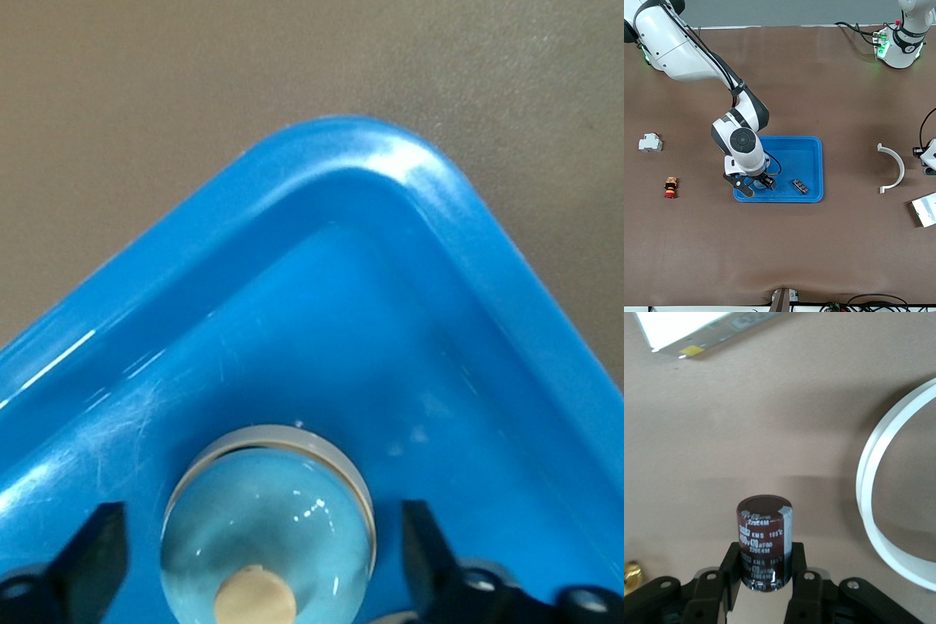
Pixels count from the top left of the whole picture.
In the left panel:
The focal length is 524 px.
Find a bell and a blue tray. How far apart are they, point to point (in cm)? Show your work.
Bell: at (268, 525), depth ~ 13.4 cm
Blue tray: at (402, 177), depth ~ 12.5 cm
Offset across the image ~ 9.4 cm
Depth offset = 13.4 - 12.5 = 0.9 cm
Total distance = sqrt(offset across the image**2 + depth offset**2) = sqrt(9.4**2 + 0.9**2) = 9.4 cm
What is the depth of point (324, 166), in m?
0.124
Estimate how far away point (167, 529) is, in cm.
14.7
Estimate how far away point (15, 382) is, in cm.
12.9
